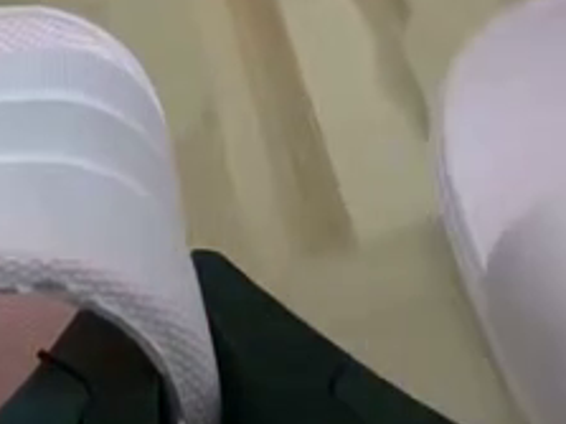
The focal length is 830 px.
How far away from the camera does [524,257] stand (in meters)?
0.163

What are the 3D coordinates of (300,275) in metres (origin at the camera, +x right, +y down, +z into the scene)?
(0.006, 0.028, 0.381)

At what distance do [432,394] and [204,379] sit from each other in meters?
0.282

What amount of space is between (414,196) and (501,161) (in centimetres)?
19.4

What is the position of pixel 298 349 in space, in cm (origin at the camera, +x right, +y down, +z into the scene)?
(0.1, 1.3, 8.0)

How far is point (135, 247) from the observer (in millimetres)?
87

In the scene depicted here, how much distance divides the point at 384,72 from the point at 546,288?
26.5 cm

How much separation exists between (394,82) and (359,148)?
3.7cm

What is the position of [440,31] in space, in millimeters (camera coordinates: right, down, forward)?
(72, -86, 412)

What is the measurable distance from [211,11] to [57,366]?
40.5 cm

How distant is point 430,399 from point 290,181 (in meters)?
0.114

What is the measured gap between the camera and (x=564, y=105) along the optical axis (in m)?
0.189

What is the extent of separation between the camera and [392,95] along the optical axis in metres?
0.405

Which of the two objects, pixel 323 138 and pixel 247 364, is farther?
pixel 323 138

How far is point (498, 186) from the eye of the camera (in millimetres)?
186

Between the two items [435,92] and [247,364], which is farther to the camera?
[435,92]

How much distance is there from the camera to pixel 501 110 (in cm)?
19.4

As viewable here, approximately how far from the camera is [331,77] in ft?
1.370

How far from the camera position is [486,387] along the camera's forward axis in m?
0.346

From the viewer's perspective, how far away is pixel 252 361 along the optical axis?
0.252 ft
